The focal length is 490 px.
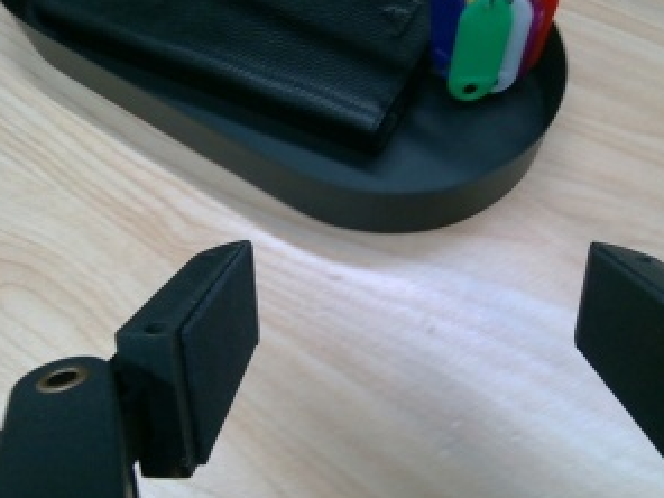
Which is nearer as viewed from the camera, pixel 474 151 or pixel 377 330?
pixel 377 330

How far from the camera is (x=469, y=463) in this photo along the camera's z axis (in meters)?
0.159

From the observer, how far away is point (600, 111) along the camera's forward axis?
226mm

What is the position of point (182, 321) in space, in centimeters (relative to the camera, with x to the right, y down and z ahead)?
(-2.2, 1.1, 7.5)

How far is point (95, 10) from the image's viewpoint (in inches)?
9.71

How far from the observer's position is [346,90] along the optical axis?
213 millimetres

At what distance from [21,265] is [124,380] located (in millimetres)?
161

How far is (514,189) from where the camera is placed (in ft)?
0.683

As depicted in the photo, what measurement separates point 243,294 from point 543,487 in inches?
4.84

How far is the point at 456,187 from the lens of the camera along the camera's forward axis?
17.6 cm

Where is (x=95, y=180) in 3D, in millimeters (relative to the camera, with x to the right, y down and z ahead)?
(-102, -30, 223)

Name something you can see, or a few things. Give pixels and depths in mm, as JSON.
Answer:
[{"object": "black leather wallet", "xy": [241, 43], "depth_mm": 231}]

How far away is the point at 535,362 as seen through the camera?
173mm

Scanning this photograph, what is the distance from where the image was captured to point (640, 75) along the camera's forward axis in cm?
23.6

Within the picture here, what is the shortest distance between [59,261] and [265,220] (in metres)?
0.083

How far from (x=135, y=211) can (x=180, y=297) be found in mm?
145

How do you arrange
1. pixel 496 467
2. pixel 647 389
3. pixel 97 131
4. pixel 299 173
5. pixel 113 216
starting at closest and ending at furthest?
pixel 647 389, pixel 496 467, pixel 299 173, pixel 113 216, pixel 97 131

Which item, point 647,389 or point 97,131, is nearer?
point 647,389
